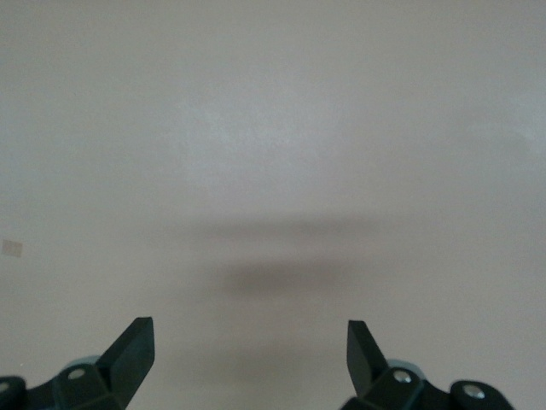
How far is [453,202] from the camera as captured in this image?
541mm

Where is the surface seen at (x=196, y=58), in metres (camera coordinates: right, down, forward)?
(-0.120, -0.226, 0.502)

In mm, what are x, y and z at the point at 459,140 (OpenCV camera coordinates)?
(299, -107, 532)

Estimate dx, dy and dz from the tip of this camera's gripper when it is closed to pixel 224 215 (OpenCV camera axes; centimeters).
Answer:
(-6.9, -4.5, 36.4)

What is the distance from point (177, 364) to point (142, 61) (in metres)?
0.488

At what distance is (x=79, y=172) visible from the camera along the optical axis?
511mm

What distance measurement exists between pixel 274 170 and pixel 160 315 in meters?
0.300

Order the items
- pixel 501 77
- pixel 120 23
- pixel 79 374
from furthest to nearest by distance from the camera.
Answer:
1. pixel 501 77
2. pixel 120 23
3. pixel 79 374

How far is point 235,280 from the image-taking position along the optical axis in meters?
0.538

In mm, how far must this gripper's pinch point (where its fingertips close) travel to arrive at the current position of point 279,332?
415

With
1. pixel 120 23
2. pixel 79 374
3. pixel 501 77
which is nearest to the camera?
pixel 79 374

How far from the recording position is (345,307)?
0.551 metres

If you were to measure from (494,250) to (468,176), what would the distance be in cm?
13.5

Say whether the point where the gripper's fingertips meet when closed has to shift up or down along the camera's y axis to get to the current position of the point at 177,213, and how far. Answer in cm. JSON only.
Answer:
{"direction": "up", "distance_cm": 4.8}

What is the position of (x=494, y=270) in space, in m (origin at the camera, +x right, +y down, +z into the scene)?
(0.372, 0.109, 0.555)

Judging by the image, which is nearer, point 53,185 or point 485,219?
point 53,185

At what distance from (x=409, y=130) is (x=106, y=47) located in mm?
486

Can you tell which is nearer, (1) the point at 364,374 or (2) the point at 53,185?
(1) the point at 364,374

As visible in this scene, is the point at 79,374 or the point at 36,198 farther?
the point at 36,198

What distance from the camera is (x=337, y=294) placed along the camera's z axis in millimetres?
548

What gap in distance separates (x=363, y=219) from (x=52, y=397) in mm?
489

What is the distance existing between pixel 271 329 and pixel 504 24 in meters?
0.615

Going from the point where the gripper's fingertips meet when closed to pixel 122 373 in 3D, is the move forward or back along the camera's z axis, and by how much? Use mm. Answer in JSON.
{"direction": "back", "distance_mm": 44}

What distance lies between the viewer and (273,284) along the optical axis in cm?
54.2

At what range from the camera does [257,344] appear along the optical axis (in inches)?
21.64

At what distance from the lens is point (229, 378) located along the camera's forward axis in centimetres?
55.3

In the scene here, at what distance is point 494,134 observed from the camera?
533mm
